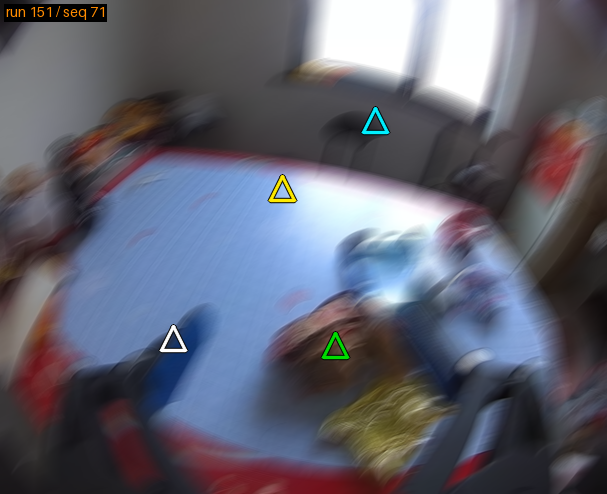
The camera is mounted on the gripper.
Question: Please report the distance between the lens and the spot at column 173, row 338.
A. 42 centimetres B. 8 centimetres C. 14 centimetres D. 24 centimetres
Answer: B. 8 centimetres

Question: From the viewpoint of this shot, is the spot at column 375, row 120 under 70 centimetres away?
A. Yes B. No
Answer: B. No

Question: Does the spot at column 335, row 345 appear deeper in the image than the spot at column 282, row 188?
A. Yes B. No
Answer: B. No

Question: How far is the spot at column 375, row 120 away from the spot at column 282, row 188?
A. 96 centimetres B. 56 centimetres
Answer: A. 96 centimetres

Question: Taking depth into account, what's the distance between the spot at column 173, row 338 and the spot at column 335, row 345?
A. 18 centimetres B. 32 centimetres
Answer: A. 18 centimetres

